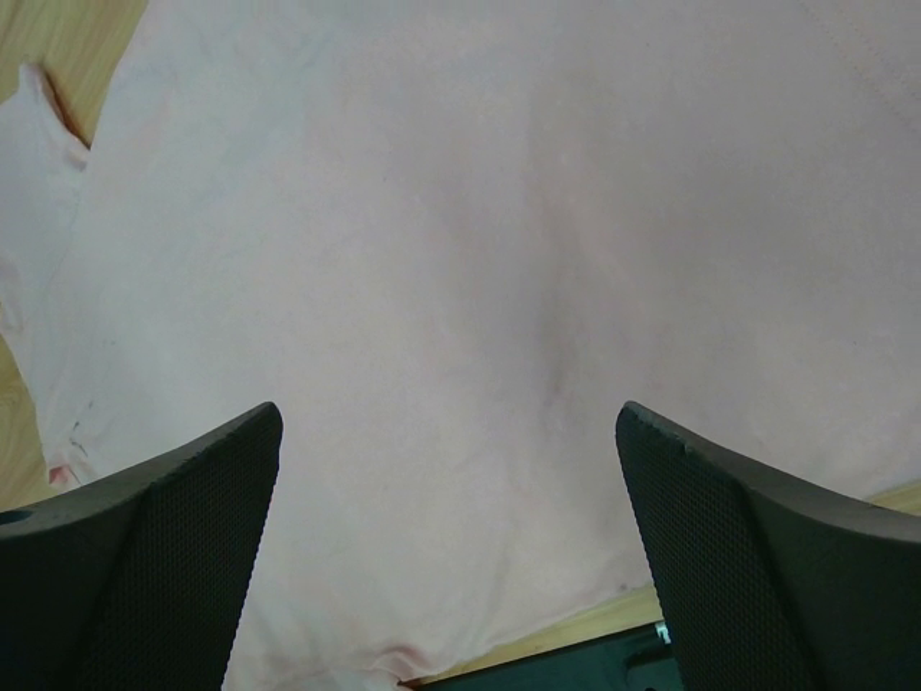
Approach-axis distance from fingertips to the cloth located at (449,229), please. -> 5.9 in
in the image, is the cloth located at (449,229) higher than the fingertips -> yes
